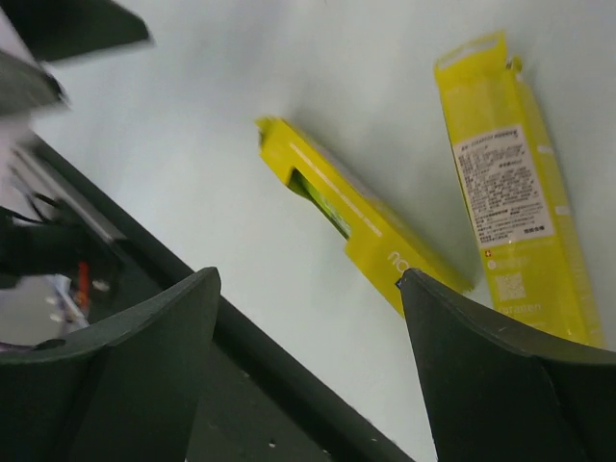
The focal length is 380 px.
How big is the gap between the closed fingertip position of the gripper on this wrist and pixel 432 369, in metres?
0.058

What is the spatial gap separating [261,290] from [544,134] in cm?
22.4

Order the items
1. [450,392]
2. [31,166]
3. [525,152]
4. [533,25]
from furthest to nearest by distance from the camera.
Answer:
[31,166] → [533,25] → [525,152] → [450,392]

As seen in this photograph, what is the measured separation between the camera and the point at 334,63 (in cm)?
27.6

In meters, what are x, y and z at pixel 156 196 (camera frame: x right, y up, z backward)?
(-0.168, 0.040, -0.404)

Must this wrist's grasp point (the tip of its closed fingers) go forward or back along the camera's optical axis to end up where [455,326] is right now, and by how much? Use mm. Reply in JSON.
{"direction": "back", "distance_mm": 56}

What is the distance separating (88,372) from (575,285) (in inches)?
7.16

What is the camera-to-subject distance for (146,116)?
0.421m

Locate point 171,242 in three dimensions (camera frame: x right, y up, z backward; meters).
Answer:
(-0.145, -0.008, -0.387)

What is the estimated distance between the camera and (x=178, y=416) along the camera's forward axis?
0.346ft

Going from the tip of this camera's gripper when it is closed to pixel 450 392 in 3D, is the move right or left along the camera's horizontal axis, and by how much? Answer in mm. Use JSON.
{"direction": "right", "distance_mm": 37}

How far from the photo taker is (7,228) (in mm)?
393

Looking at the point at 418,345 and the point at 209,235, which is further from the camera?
the point at 209,235

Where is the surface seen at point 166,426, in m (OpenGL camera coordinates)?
(-0.038, -0.050, -0.096)

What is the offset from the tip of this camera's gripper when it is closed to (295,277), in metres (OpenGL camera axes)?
(-0.011, -0.017, -0.142)

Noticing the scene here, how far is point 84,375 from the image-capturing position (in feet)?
0.206

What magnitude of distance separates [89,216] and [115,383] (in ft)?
1.560

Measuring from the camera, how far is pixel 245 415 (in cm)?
31.5

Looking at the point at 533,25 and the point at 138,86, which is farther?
the point at 138,86

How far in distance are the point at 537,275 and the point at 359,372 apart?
0.137 metres

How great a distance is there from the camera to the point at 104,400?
0.225 feet

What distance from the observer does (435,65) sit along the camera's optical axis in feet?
0.658

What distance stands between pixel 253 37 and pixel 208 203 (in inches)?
6.03

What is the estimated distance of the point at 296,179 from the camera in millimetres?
255

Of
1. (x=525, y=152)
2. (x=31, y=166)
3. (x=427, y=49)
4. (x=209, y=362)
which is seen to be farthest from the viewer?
(x=31, y=166)

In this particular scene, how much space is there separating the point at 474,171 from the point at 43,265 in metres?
0.460

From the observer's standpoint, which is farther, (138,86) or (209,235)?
(138,86)
